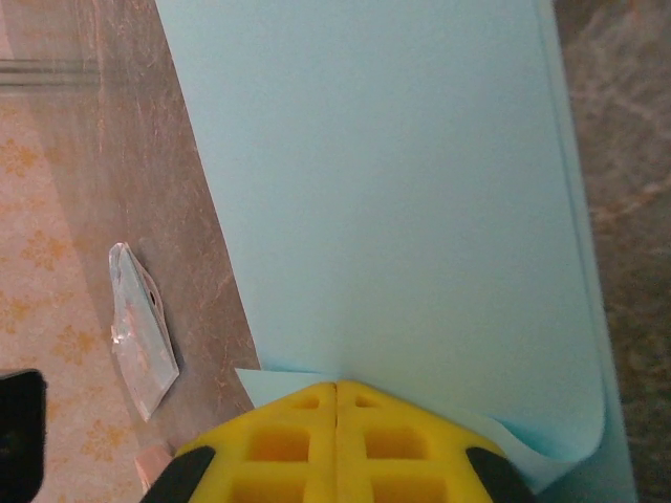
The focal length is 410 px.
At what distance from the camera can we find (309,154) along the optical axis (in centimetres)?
8.3

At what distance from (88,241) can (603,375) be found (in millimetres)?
450

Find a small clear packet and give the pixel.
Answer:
(142,330)

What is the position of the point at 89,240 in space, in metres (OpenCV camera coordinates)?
(-0.245, -0.007, 0.399)

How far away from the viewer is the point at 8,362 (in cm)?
52.5

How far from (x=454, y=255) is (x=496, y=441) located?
1.21 inches

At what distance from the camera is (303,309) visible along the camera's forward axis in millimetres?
102

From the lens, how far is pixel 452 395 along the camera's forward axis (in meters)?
0.070

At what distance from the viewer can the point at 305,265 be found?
0.314 ft

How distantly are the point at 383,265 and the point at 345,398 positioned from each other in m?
0.028

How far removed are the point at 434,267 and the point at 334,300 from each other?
30 mm

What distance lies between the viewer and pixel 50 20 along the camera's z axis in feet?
0.893

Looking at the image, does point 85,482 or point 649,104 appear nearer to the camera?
point 649,104

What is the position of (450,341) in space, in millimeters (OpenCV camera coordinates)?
(18, 15, 67)

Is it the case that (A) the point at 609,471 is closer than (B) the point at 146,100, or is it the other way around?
(A) the point at 609,471

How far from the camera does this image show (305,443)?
0.071 metres

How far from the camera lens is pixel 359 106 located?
0.228ft

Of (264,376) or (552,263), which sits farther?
(264,376)
